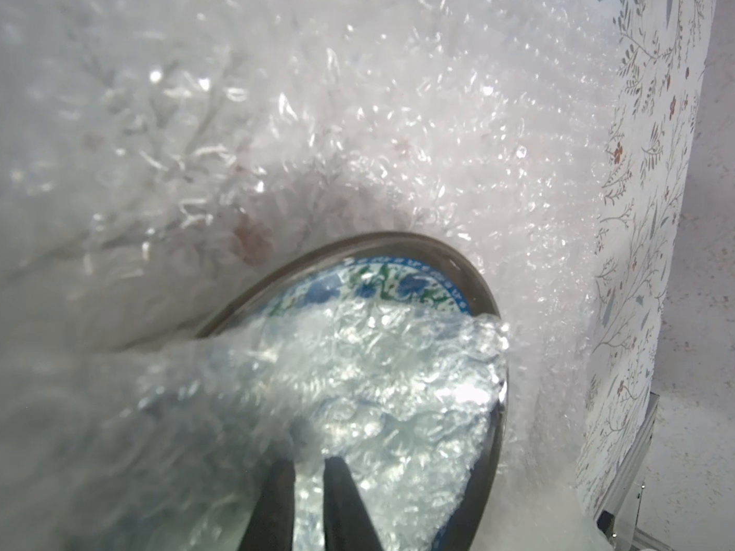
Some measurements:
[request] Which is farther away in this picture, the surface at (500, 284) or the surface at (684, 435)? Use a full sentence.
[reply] As for the surface at (500, 284) and the surface at (684, 435), the farther away is the surface at (684, 435).
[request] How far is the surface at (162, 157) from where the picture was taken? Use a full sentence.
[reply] The picture puts the surface at (162, 157) at a depth of 6.0 cm.
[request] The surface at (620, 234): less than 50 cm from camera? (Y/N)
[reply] Y
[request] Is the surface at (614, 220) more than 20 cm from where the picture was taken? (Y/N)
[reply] Y
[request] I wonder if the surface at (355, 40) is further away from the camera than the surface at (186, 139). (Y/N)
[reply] Y
